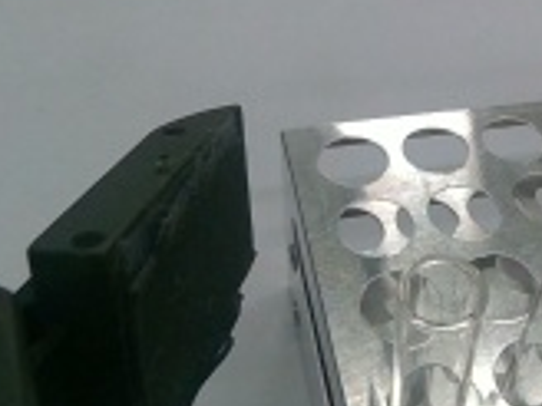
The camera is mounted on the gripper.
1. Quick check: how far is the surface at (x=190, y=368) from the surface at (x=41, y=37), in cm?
30.6 cm
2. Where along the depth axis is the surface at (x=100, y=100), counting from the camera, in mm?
325 mm
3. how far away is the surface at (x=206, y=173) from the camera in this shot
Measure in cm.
8.6 cm
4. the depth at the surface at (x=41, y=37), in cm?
35.8 cm
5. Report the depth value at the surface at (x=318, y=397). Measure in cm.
19.6 cm
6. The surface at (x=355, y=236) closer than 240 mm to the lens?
Yes
